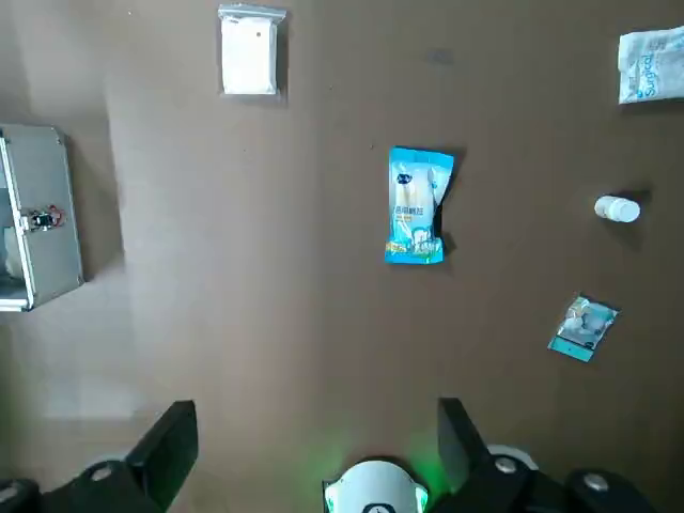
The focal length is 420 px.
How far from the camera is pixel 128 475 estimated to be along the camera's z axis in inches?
3.77

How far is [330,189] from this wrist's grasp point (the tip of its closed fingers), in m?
0.50

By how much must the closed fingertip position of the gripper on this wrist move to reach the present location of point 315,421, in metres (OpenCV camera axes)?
(-0.041, 0.237, 0.582)

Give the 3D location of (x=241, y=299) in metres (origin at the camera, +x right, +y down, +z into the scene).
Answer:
(-0.169, 0.069, 0.683)

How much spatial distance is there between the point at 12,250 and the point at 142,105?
32.6 cm

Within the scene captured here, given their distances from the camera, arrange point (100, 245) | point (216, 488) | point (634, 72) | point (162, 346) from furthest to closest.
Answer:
point (216, 488)
point (162, 346)
point (100, 245)
point (634, 72)

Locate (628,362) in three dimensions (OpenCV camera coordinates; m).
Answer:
(0.479, 0.175, 0.688)

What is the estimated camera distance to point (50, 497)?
9.7 cm

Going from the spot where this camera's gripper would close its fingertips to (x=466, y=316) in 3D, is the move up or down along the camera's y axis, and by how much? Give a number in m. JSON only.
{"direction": "down", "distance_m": 0.041}

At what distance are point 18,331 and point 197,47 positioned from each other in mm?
572

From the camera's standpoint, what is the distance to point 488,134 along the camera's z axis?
60.4cm

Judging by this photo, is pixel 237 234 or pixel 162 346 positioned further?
pixel 162 346

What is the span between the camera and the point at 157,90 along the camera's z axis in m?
0.60

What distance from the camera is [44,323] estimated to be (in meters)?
0.71

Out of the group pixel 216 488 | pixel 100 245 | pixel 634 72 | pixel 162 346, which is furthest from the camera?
pixel 216 488

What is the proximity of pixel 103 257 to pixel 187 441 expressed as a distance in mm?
644

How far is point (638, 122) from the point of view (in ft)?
1.94

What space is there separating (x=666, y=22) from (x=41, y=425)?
3.925 feet

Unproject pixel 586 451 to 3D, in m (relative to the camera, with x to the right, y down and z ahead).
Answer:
(0.435, 0.346, 0.735)

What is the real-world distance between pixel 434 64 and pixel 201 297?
0.51 m

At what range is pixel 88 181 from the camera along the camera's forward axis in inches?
25.28

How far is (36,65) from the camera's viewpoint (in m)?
0.60

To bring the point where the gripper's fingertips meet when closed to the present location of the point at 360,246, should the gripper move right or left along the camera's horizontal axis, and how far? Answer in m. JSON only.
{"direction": "right", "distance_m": 0.036}

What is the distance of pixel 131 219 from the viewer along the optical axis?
2.151ft

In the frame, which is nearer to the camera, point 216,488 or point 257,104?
point 257,104

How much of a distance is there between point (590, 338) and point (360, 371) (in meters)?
0.38

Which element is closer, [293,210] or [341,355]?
[293,210]
